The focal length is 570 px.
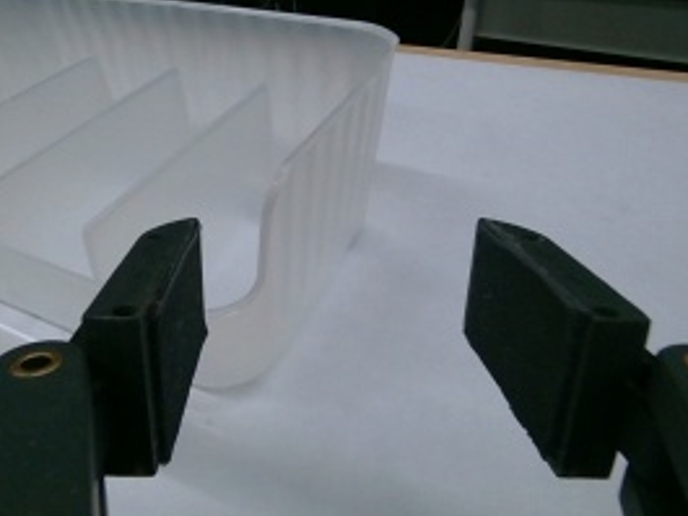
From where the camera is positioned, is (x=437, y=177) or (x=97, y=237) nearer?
(x=97, y=237)

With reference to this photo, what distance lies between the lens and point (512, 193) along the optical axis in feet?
1.01

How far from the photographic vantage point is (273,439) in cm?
19.4

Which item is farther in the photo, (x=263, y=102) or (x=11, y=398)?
(x=263, y=102)

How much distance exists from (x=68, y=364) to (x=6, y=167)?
233 millimetres

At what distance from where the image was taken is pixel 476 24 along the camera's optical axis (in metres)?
1.58

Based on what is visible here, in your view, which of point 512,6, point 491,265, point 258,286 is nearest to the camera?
point 491,265

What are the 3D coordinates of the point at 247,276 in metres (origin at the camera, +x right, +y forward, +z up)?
(-0.044, 0.254, -0.008)

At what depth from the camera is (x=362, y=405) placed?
205 mm

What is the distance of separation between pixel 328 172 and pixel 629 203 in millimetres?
185

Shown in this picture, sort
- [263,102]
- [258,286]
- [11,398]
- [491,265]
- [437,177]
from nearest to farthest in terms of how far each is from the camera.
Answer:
[11,398], [491,265], [258,286], [263,102], [437,177]

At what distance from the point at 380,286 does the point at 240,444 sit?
0.09 meters

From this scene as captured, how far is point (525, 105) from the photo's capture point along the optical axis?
0.38 meters

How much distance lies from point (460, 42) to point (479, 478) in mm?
1600

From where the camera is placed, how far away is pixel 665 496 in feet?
0.23

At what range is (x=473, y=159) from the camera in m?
0.33

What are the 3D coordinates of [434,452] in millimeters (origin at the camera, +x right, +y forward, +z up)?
(30, 193, -65)

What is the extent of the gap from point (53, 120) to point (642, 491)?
0.29 meters

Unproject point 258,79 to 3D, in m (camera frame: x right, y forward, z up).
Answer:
(-0.040, 0.257, 0.083)

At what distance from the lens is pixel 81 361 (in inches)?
2.64

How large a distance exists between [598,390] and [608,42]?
1700 mm

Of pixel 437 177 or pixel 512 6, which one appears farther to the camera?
pixel 512 6

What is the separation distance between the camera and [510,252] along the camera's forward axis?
0.09 metres
